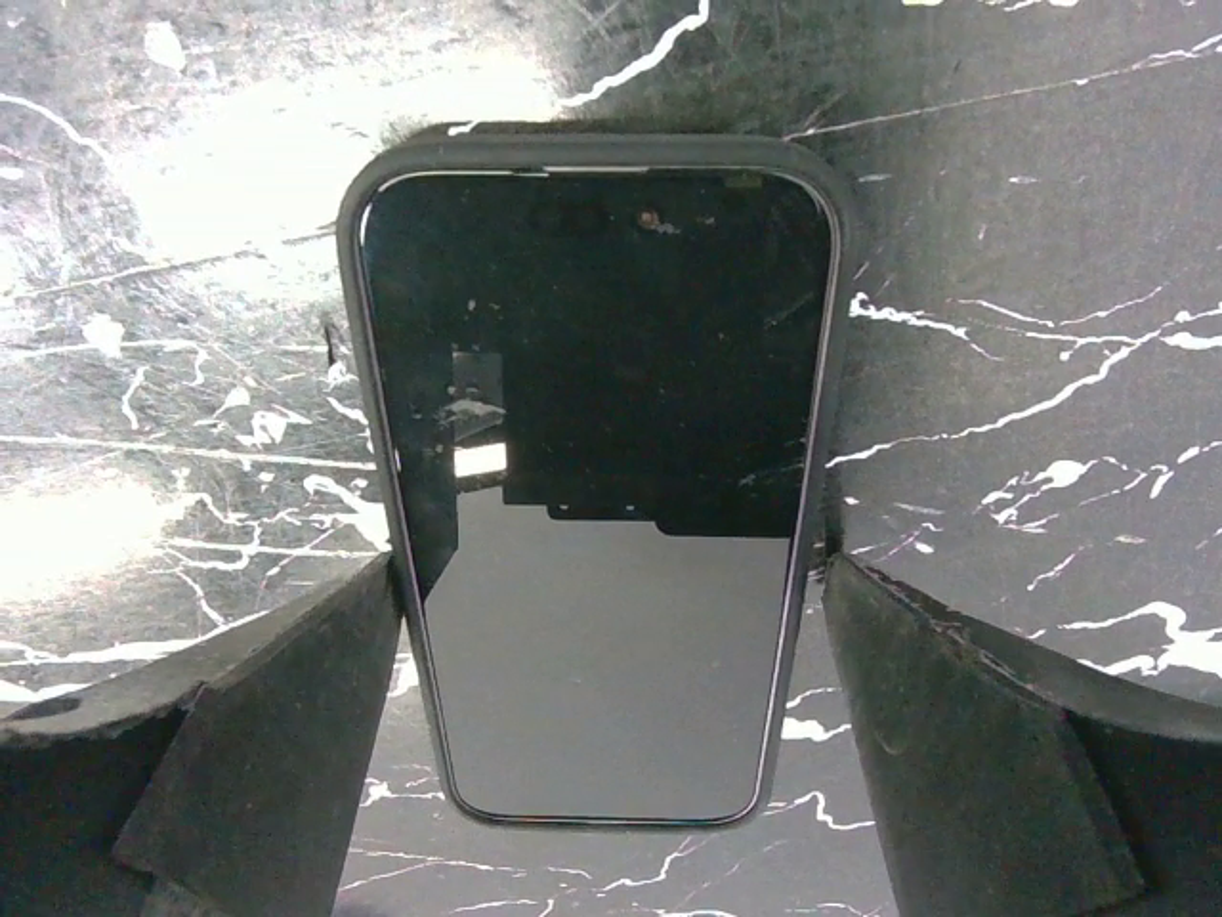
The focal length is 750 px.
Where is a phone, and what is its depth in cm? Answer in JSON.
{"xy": [596, 319], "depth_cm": 11.2}
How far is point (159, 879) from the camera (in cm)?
7.2
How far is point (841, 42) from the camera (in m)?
0.103
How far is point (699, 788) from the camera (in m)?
0.168
